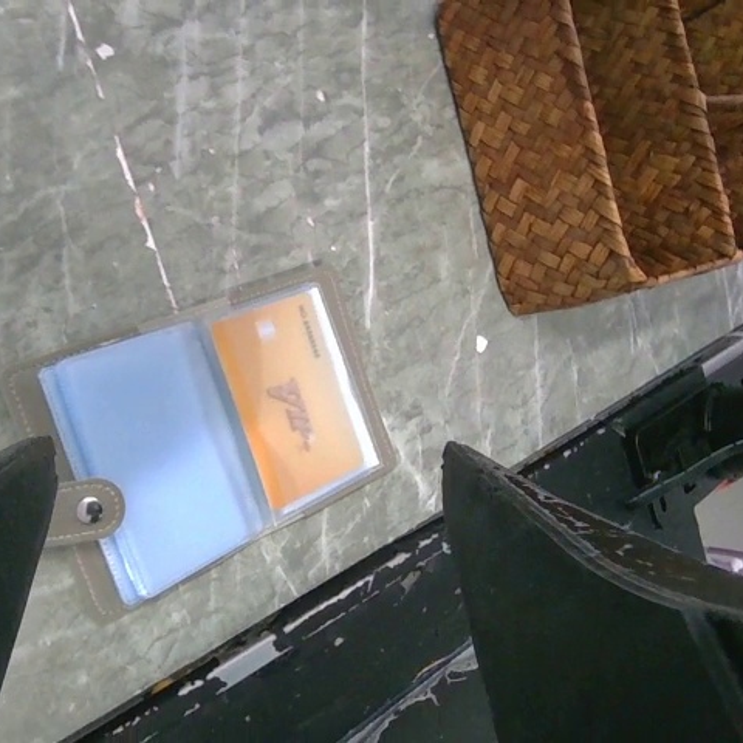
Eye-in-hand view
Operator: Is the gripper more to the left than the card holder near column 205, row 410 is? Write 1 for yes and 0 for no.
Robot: 0
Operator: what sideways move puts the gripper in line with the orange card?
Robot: For the orange card: 0.3 in to the right.
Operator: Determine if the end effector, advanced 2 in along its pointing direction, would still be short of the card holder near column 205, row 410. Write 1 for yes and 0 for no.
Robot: 1
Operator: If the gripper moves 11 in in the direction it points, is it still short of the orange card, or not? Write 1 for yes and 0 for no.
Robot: 0
